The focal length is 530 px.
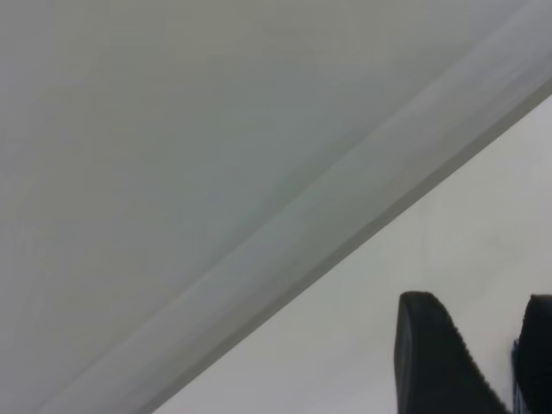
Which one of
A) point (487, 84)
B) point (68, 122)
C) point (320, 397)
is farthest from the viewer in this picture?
point (487, 84)

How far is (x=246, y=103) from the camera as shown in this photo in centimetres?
38.7

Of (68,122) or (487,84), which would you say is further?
(487,84)

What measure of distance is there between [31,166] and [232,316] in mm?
221

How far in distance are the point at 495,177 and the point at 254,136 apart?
22.3 cm

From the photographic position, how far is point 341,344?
0.428m

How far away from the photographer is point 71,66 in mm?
302

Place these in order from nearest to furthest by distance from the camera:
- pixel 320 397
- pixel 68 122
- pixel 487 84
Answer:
pixel 68 122 → pixel 320 397 → pixel 487 84

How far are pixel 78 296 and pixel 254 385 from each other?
0.158 m

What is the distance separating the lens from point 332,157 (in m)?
0.480

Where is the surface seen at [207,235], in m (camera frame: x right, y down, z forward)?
(-0.064, 0.019, 0.455)

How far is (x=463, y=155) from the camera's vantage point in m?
0.524

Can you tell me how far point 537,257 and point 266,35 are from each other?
27.2 cm

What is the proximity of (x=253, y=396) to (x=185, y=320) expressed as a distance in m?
0.096

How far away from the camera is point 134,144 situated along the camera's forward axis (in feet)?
1.172

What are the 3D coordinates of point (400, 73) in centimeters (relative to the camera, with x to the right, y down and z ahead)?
(10.3, -12.2, 46.0)

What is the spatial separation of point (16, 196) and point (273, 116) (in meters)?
0.188

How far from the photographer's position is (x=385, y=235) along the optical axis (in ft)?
1.557

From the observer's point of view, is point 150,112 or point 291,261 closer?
point 150,112

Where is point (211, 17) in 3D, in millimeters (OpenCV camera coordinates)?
(-43, -121, 328)

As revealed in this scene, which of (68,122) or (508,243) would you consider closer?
(68,122)

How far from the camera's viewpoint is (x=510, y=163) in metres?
0.479

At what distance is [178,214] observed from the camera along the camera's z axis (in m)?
0.421
